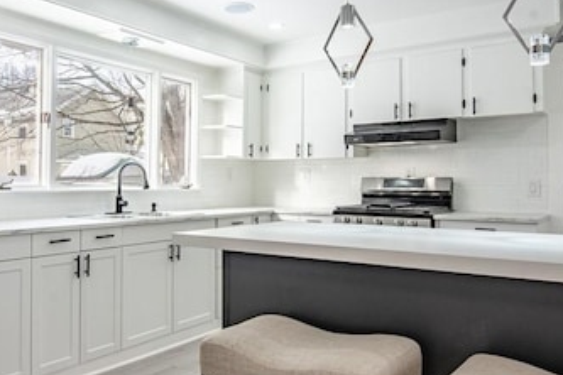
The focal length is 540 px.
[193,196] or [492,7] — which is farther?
[193,196]

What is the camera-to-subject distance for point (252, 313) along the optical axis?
2.10m

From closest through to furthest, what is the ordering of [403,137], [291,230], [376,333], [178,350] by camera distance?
1. [376,333]
2. [291,230]
3. [178,350]
4. [403,137]

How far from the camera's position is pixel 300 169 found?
18.6ft

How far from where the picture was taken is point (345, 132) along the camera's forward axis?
5052 mm

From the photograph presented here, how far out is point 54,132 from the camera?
3809mm

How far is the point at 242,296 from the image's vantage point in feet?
7.00

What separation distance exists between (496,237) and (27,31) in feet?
10.6

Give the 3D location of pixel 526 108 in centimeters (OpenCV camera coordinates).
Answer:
(182, -60, 425)

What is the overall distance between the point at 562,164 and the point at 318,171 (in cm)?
212

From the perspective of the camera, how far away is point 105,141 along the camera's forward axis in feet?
14.0

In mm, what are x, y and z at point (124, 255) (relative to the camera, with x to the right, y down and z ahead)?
(-1041, 449, 3490)

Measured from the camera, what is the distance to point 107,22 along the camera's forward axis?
12.2 feet

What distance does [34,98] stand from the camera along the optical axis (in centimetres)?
372

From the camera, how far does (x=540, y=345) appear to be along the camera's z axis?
1555 millimetres

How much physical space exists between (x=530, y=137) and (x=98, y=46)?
349 centimetres

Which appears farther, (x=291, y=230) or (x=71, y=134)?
(x=71, y=134)

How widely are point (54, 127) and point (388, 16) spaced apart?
2817mm

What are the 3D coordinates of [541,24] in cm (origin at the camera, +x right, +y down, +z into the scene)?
(188, -119, 412)

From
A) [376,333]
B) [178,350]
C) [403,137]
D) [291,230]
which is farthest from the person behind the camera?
[403,137]

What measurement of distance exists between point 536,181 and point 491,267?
3.35 meters

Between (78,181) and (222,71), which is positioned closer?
(78,181)

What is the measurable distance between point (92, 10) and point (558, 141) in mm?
3595
